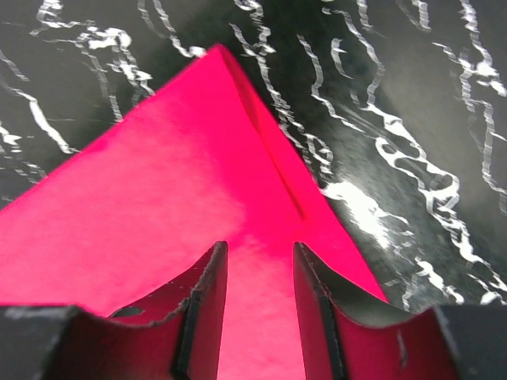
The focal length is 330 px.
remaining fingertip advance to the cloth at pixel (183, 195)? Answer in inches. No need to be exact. 4 in
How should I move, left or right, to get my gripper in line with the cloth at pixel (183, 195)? left
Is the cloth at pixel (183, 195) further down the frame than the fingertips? no
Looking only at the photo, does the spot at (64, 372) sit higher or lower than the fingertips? lower
